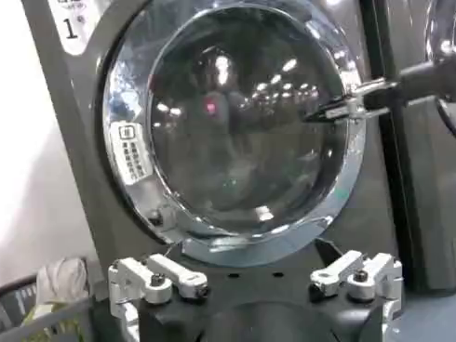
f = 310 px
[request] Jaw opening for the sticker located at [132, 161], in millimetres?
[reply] 53 millimetres
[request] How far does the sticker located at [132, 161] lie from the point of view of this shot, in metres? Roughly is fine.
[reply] 0.53 metres
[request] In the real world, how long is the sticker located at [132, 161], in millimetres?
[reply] 103 millimetres
